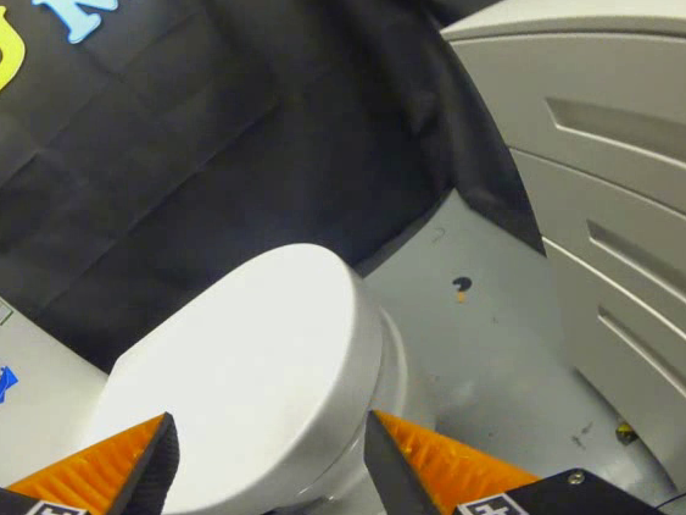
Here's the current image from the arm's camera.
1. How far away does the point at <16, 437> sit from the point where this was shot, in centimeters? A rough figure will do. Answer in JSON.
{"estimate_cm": 30}
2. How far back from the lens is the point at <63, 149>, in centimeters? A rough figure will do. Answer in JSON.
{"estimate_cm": 82}
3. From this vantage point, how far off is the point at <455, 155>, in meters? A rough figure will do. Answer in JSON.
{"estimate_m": 1.01}
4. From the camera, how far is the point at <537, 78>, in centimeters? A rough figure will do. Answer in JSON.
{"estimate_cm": 20}
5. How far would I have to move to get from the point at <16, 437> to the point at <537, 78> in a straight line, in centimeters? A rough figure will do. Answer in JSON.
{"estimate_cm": 63}
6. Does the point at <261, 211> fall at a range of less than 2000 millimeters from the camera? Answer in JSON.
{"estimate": true}
